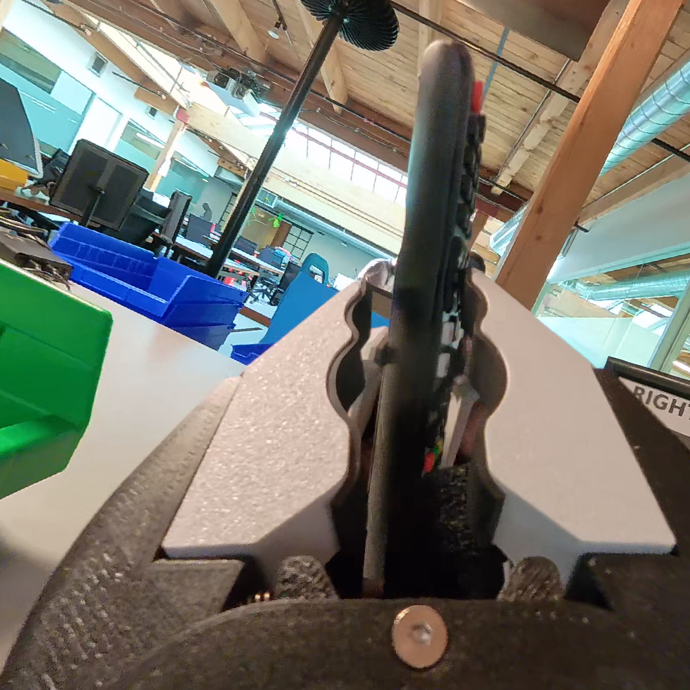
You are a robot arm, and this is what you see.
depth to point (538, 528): 6.3 centimeters
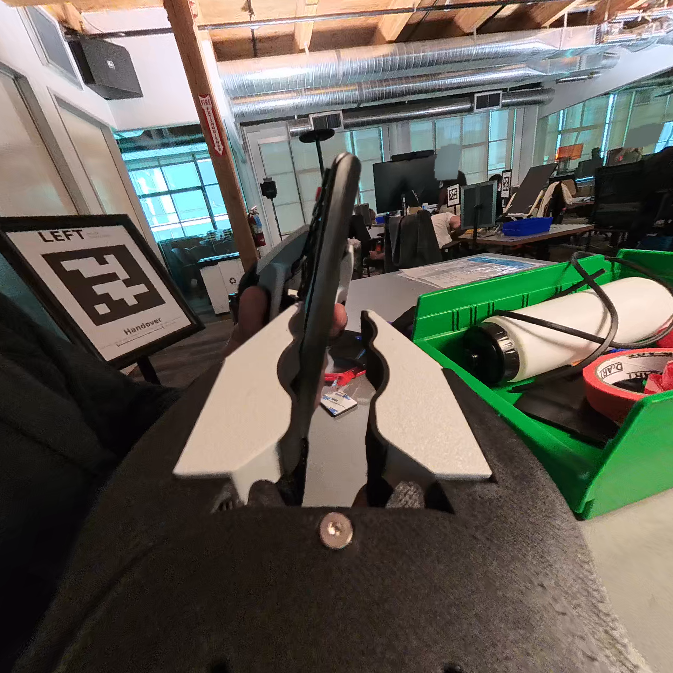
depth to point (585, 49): 423.4 centimeters
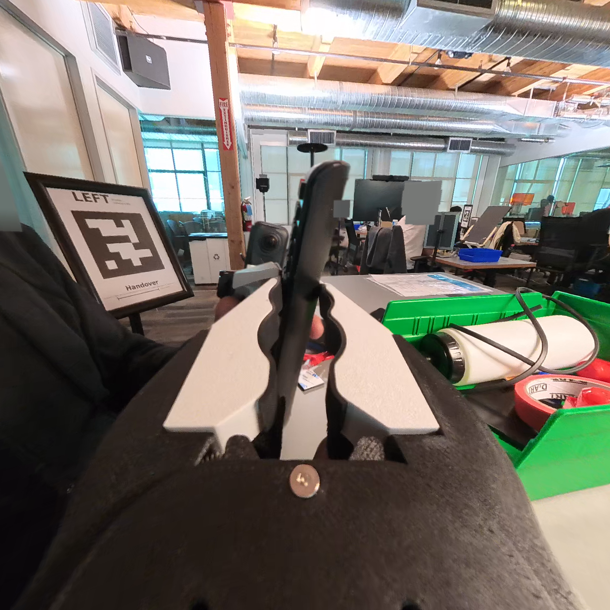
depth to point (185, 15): 259.1 centimeters
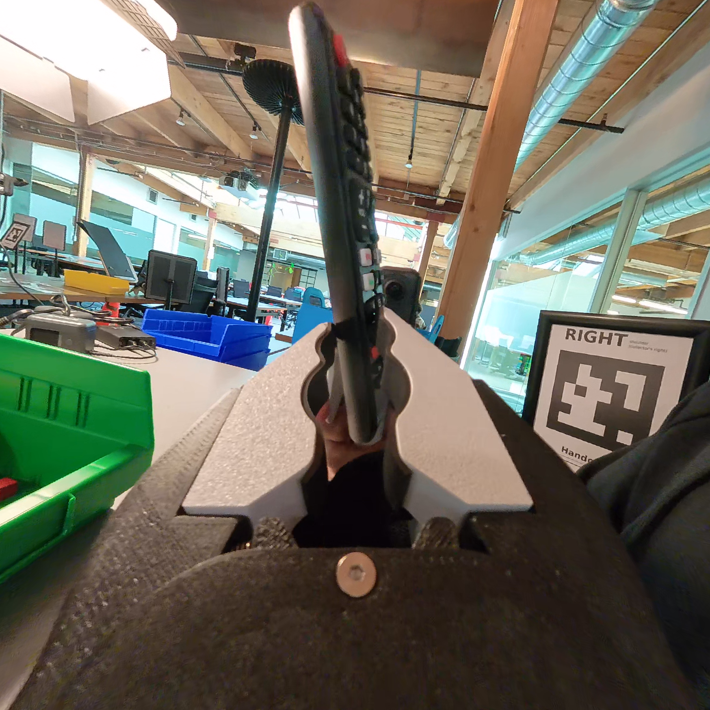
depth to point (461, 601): 4.7 centimeters
